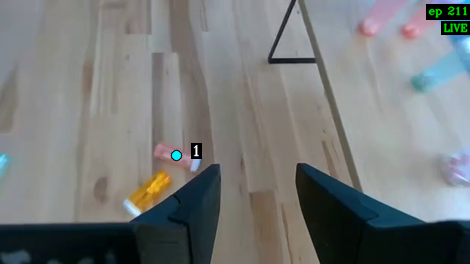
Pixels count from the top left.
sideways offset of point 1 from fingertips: 0.10 m left
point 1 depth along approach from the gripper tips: 0.21 m
